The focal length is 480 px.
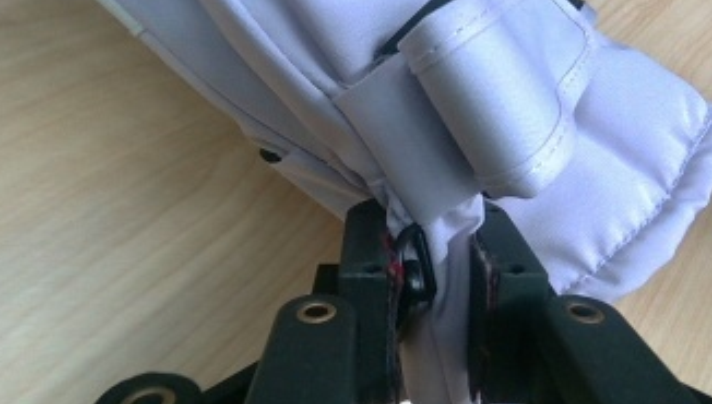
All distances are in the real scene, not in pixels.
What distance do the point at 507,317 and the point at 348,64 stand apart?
50 mm

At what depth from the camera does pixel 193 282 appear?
6.31 inches

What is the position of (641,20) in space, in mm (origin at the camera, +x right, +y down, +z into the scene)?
(172, -110, 282)

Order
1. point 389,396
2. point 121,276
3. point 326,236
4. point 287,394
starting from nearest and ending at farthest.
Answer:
point 287,394 → point 389,396 → point 121,276 → point 326,236

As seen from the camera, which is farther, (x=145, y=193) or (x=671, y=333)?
(x=671, y=333)

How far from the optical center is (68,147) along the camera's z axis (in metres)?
0.169

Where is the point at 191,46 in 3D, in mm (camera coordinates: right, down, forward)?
(-31, -30, 94)

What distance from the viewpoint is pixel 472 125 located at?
0.075 meters

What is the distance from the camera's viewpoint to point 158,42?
0.094 metres

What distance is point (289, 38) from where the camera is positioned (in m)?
0.083

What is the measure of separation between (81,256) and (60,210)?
1.8 centimetres

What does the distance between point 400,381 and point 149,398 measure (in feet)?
0.156

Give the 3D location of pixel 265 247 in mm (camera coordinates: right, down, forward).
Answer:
(-32, 17, 171)

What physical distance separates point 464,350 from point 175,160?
130 mm

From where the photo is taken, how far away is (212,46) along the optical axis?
0.306 feet

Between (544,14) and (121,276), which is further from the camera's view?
(121,276)

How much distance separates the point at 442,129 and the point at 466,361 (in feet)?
0.144

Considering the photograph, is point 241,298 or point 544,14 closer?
point 544,14

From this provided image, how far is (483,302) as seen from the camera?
79 millimetres

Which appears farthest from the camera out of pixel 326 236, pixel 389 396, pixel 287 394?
pixel 326 236

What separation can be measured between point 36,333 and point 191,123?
87 millimetres

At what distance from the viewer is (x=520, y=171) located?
0.074m

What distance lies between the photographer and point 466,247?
8.8cm
